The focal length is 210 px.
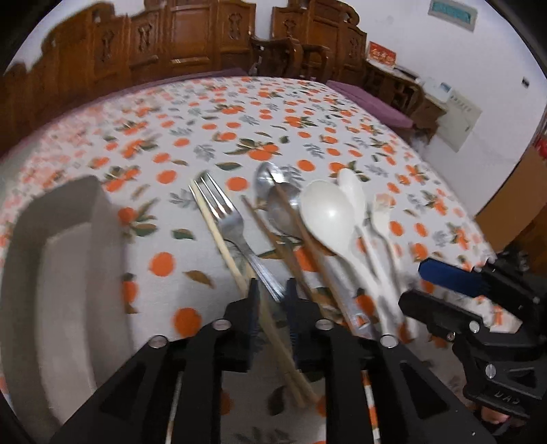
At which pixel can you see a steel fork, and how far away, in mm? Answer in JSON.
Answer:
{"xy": [236, 229], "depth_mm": 173}

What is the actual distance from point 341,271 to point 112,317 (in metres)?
0.171

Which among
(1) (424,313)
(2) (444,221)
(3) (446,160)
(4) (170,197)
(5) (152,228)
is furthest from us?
(3) (446,160)

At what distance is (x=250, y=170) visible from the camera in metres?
0.219

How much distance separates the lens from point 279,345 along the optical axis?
12.5cm

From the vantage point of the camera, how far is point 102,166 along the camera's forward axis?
0.197m

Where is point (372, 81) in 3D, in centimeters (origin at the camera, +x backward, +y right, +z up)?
(-102.5, 66.9, 101.6)

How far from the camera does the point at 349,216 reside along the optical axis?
0.186m

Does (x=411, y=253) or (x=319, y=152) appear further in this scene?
(x=319, y=152)

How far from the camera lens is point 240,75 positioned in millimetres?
808

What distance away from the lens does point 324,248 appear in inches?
6.87

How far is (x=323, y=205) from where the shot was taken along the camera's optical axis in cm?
17.8

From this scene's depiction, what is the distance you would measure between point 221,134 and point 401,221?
0.840 feet

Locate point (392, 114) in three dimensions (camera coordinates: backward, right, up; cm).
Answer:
(-79.5, 58.9, 58.4)

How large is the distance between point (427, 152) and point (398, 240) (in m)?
1.710

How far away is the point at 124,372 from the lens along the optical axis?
4.4 centimetres

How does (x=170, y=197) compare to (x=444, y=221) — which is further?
(x=444, y=221)

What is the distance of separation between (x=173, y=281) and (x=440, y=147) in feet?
6.162
